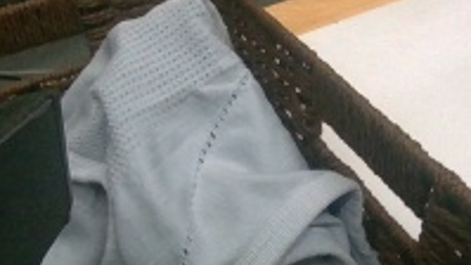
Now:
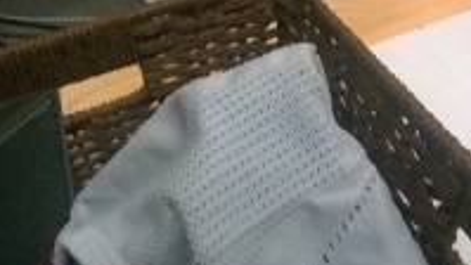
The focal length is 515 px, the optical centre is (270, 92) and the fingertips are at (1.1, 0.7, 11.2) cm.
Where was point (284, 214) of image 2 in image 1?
[178, 99]
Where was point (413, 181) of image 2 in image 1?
[288, 92]
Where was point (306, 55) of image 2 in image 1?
out of view
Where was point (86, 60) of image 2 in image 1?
[41, 27]
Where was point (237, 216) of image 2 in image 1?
[142, 98]
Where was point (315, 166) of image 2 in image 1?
[201, 66]
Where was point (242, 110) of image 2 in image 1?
[148, 31]
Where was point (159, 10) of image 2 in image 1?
out of view
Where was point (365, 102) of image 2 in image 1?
[256, 44]
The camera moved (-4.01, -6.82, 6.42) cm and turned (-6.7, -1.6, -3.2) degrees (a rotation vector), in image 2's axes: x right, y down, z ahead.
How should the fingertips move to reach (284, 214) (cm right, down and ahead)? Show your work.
Same point in image 1: (178, 99)
Lens distortion: small
With the camera's turn undone = (178, 99) rotated by (6.7, 1.6, 3.2) degrees = (194, 34)
Disparity in y = 34 - 214 = -180 px
Pixels from centre = 34 - 92 = -58 px
Depth = (focal length · move down - pixels from centre · move ahead) / disparity = (515 · (-6.82) - (-58) · 6.42) / (-180) = (-3512.3 - (-372.36)) / (-180) = -3139.94 / (-180) = 17.4 cm
Right of the camera = (x - centre x) · depth / focal length = (284 - 270) · 17.4 / 515 = 0.5 cm
Down from the camera = (y - centre y) · depth / focal length = (214 - 92) · 17.4 / 515 = 4.1 cm
Offset = (right, down, depth) - fingertips = (0.5, 4.1, 17.4) - (1.1, 0.7, 11.2) = (-0.6, 3.4, 6.2) cm
Between the fingers? no
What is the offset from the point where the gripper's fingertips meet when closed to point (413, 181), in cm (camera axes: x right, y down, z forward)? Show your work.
Same point in image 1: (288, 92)
Lens distortion: small
With the camera's turn undone = (288, 92) rotated by (6.7, 1.6, 3.2) degrees = (304, 33)
Disparity in y = 33 - 181 = -148 px
Pixels from centre = 33 - 92 = -59 px
Depth = (focal length · move down - pixels from centre · move ahead) / disparity = (515 · (-6.82) - (-59) · 6.42) / (-148) = (-3512.3 - (-378.78)) / (-148) = -3133.52 / (-148) = 21.2 cm
Right of the camera = (x - centre x) · depth / focal length = (413 - 270) · 21.2 / 515 = 5.9 cm
Down from the camera = (y - centre y) · depth / focal length = (181 - 92) · 21.2 / 515 = 3.7 cm
Offset = (right, down, depth) - fingertips = (5.9, 3.7, 21.2) - (1.1, 0.7, 11.2) = (4.8, 3.0, 10.0) cm
Between the fingers? no
